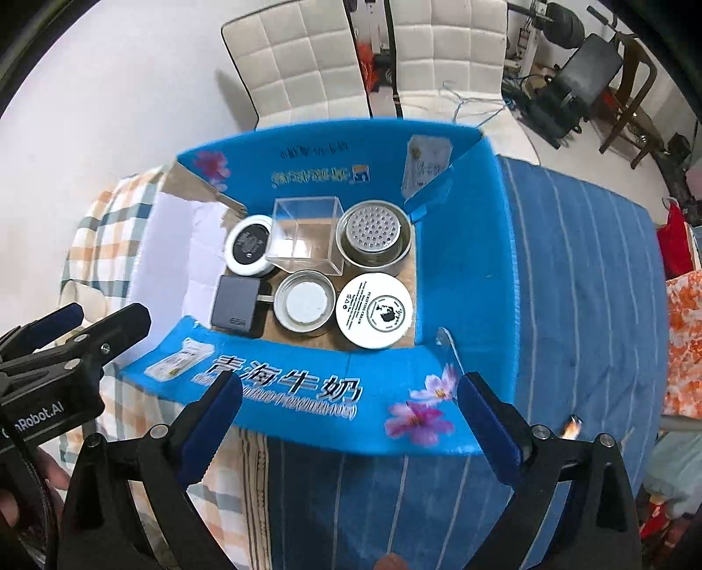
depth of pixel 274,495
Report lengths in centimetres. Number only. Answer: 24
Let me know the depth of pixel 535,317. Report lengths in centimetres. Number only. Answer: 24
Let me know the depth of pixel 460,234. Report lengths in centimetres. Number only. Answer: 21
